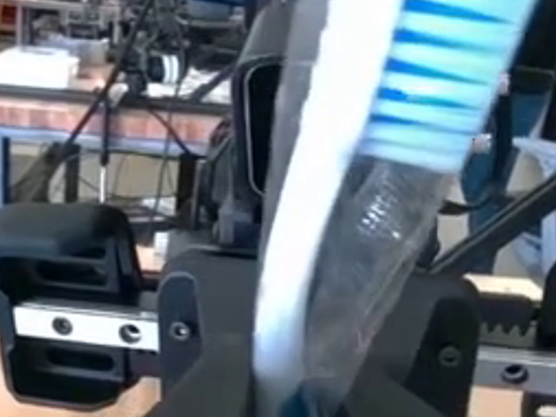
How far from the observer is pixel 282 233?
0.083 m

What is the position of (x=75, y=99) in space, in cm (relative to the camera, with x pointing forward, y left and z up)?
(166.0, 47.8, 25.4)

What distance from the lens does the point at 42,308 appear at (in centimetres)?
19.8

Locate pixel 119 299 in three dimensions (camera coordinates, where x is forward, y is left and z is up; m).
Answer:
(0.201, 0.046, -0.026)

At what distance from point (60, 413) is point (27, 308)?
0.309 metres

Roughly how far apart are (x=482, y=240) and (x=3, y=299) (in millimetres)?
509

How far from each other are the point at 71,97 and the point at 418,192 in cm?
169.6

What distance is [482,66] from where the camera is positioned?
0.076 metres

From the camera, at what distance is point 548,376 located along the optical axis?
0.181 metres

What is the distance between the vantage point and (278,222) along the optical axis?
0.083m

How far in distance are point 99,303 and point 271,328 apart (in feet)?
0.415

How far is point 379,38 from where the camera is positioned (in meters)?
0.075

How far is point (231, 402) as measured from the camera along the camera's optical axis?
80 millimetres

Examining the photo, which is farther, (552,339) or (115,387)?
(115,387)

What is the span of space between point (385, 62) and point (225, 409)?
0.041 meters

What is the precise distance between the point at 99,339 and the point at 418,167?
14.2 cm

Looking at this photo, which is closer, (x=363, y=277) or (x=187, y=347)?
(x=363, y=277)

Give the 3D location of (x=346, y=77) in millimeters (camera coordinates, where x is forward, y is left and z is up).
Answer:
(76, -7, 13)

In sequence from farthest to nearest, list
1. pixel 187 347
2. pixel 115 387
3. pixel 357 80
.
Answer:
pixel 115 387 → pixel 187 347 → pixel 357 80

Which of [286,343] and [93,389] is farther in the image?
[93,389]

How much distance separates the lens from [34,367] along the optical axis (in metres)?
0.211

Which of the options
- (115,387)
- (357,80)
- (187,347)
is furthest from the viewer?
(115,387)

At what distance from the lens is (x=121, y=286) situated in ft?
0.659
